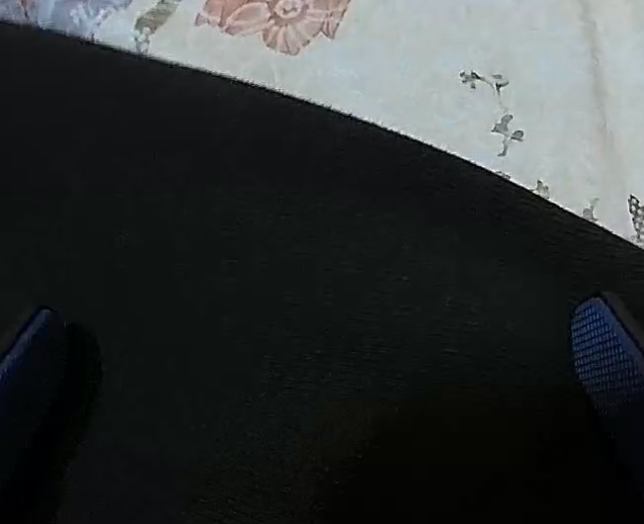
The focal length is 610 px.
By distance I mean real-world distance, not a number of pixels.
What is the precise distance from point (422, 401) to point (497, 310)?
0.02 m

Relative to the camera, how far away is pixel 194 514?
10.1 centimetres

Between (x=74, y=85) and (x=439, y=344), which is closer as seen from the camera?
(x=439, y=344)

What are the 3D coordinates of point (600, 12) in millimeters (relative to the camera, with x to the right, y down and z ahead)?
(88, -74, 164)

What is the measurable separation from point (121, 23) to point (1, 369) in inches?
4.82

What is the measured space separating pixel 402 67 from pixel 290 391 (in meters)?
0.10

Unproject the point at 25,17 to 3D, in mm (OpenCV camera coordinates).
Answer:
(-100, -77, 173)

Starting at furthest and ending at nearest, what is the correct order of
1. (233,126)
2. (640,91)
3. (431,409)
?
(640,91), (233,126), (431,409)

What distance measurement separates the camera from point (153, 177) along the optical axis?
0.13 metres

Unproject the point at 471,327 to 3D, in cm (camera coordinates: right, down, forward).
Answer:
(2.8, 1.3, 11.1)

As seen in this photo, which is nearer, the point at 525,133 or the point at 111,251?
the point at 111,251

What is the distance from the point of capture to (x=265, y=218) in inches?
4.78

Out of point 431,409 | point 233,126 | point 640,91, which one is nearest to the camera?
point 431,409

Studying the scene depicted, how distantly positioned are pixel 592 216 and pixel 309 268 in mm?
73

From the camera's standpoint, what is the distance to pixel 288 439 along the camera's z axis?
0.348 feet

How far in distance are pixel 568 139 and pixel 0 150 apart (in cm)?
14.4

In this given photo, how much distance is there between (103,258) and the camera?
121mm

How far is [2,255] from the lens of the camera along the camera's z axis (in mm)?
123

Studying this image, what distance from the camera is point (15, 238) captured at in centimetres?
12.4

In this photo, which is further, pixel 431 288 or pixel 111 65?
pixel 111 65

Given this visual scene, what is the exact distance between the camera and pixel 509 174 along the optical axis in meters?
0.14

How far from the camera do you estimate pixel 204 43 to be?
0.17m

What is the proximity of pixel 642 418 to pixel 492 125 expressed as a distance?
0.09 metres
